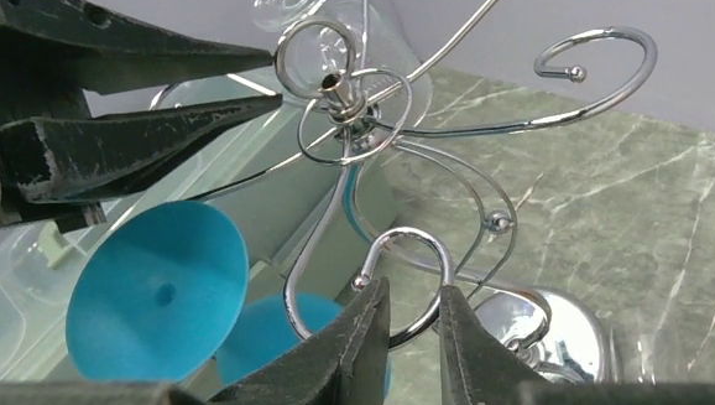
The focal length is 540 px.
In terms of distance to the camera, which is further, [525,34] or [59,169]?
[525,34]

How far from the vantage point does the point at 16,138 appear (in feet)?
0.529

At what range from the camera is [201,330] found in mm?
194

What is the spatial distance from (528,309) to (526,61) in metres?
0.332

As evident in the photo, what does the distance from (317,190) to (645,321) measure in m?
0.327

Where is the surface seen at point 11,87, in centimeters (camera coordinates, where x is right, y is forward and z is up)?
(-10.2, 17.7, 3.4)

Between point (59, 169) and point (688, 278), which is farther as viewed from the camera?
point (688, 278)

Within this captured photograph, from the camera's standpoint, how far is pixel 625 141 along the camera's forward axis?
56.2 cm

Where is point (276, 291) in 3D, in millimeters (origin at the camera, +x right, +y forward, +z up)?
(-72, 506, -82)

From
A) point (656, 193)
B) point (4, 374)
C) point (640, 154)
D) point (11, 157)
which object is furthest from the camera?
point (640, 154)

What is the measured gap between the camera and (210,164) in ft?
1.571

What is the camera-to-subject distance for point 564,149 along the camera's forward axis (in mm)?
593

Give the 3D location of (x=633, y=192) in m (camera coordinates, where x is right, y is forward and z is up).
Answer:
(0.284, 0.519, 0.011)

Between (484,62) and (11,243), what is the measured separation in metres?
0.563

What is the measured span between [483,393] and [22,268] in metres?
0.518

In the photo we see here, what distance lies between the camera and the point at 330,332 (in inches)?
4.19

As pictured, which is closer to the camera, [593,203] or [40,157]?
[40,157]

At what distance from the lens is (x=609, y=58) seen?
56.2cm

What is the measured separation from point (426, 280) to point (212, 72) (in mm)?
374

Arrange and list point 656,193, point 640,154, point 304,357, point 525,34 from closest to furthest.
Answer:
point 304,357
point 656,193
point 640,154
point 525,34

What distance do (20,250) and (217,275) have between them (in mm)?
397

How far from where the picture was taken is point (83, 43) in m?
0.187

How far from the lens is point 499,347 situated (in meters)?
0.094
